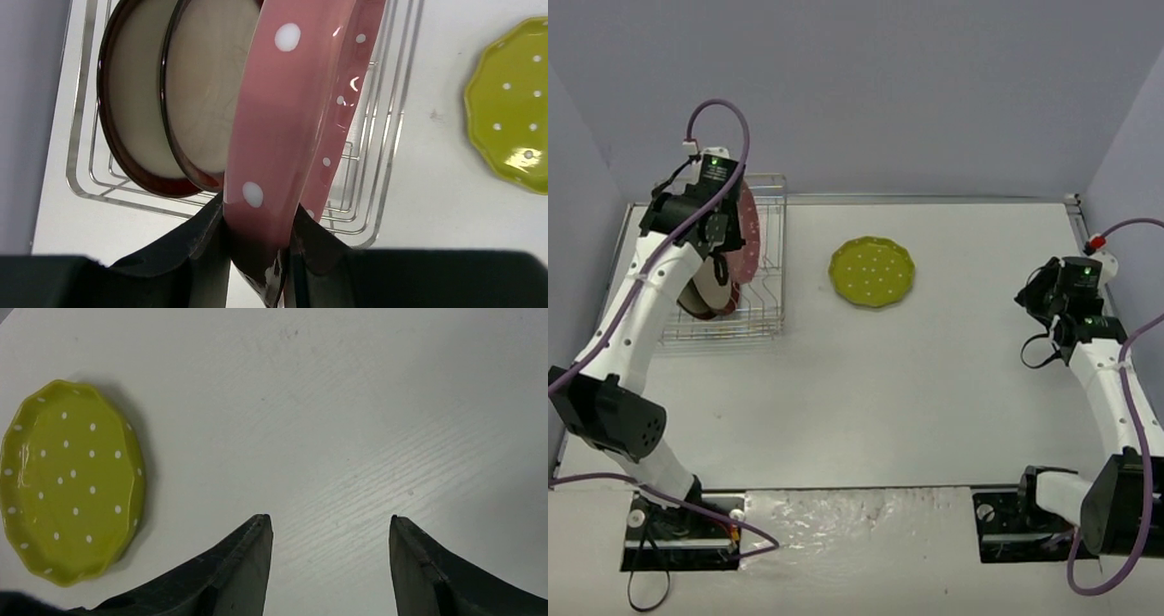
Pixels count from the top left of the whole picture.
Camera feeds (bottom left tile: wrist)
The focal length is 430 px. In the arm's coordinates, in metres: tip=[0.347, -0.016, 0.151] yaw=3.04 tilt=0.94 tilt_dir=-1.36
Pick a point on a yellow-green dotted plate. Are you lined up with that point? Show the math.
Yellow-green dotted plate: pixel (72, 483)
Going straight down, the gripper lands at: (419, 498)
Gap right in the image ≈ -0.337 m
Gap up in the image ≈ 0.010 m
Image right, in the arm's axes = (cos(yaw), sin(yaw)) = (cos(3.04), sin(3.04)) = (-0.995, 0.101)
Image up, in the arm's axes = (-sin(yaw), cos(yaw)) = (-0.101, -0.995)
Move = gap right × image right + gap up × image up = -0.337 × (-0.995, 0.101) + 0.010 × (-0.101, -0.995) = (0.334, -0.044) m
New position = tip + move = (0.347, -0.016) + (0.334, -0.044) = (0.681, -0.060) m
Length of the move = √(0.334² + (-0.044)²) = 0.337 m
Lined up (within 0.02 m)? 0.337 ≥ 0.02, so no
